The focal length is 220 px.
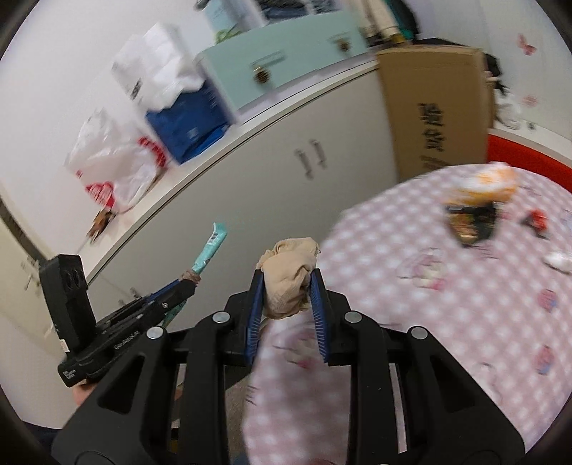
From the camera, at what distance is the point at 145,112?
58.8cm

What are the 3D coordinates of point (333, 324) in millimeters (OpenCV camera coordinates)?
(18, 40, 77)

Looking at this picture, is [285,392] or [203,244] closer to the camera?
[285,392]

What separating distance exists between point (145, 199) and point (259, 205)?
0.38 m

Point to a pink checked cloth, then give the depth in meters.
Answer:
(447, 322), 0.148 meters

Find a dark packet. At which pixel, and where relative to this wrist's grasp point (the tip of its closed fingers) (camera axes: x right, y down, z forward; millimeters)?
(472, 222), offset (205, -35, 52)

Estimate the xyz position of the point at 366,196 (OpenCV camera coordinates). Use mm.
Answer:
(381, -115, 1005)

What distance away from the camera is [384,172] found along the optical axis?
3.327 ft

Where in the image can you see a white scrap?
[560, 259]

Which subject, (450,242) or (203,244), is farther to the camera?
(203,244)

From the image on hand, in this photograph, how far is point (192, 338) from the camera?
64 millimetres

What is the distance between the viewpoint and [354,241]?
0.865 ft

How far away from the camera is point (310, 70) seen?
69.1cm

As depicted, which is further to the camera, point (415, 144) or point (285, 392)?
point (415, 144)

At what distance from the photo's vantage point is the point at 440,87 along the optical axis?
55.0 cm

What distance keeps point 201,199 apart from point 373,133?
0.75 meters

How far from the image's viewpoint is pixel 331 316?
8.1cm

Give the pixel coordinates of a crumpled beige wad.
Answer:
(290, 275)

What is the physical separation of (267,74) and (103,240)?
0.79 m

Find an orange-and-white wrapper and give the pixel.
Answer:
[483, 186]

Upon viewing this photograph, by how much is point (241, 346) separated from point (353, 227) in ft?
0.78

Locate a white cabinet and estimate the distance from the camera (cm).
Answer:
(250, 179), 64.2 cm

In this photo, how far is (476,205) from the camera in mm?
183
